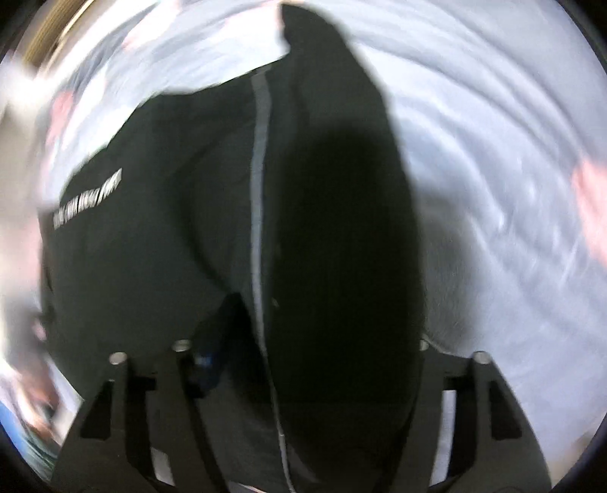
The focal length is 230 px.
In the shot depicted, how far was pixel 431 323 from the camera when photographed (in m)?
0.138

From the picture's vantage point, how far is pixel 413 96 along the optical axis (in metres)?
0.171

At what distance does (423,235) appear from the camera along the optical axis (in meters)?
0.151

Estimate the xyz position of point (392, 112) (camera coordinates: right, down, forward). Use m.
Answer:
(0.083, -0.117, 0.173)

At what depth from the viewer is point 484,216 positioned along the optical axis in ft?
0.476

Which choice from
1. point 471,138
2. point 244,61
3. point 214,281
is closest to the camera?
point 214,281

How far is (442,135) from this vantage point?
0.525ft

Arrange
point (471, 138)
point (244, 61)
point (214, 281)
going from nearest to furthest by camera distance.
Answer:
point (214, 281) → point (471, 138) → point (244, 61)

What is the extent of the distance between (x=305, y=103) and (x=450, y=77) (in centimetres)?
18.9

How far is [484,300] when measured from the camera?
13.3 cm

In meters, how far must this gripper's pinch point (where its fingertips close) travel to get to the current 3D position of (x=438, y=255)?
0.104

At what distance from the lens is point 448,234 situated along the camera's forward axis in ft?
0.482

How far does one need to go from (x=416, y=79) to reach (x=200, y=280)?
262mm

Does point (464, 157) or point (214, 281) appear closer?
point (214, 281)

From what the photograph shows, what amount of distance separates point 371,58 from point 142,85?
0.440 m

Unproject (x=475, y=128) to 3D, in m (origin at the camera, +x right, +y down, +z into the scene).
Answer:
(0.163, -0.107, 0.151)

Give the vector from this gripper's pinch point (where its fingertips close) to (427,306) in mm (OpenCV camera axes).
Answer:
(88, 8, 12)

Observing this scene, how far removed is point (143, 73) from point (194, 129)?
17.95 inches

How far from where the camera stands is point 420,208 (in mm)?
155

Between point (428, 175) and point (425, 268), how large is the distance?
7.4cm

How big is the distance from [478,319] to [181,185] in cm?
23.4

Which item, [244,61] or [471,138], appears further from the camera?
[244,61]

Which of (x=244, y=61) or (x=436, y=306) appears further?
(x=244, y=61)

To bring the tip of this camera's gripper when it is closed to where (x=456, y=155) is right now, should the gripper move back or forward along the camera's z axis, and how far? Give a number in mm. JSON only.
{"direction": "forward", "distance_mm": 27}

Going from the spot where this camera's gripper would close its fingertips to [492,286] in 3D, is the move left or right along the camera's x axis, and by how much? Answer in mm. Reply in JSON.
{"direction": "right", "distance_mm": 150}

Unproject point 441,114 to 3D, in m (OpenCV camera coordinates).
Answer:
(0.131, -0.119, 0.162)

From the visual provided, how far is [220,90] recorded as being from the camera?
0.144 metres
